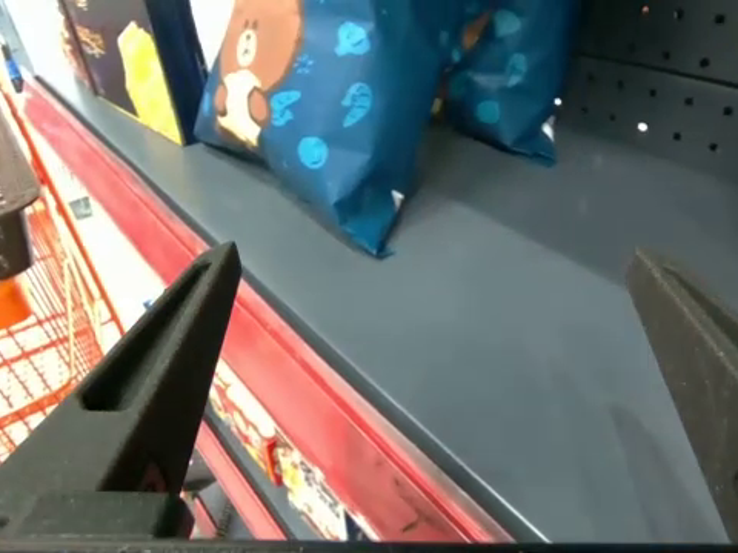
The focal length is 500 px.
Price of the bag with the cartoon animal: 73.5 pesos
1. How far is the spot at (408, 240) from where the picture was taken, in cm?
About 28.0 cm from the camera.
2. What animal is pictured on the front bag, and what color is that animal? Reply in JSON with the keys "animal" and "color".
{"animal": "bear", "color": "brown"}
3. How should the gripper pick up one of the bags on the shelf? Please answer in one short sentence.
Pinch it gently and lift slowly so the soft packaging isn't crushed or torn.
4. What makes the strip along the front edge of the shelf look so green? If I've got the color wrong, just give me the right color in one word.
Red
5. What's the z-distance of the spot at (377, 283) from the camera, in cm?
Depth: 25.7 cm.
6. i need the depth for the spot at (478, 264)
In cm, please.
It's about 26.2 cm away.
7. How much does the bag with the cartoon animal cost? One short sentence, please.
The bag costs 73.5 pesos.
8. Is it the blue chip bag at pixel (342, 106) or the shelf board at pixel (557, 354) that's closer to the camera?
The shelf board is nearer the lens.
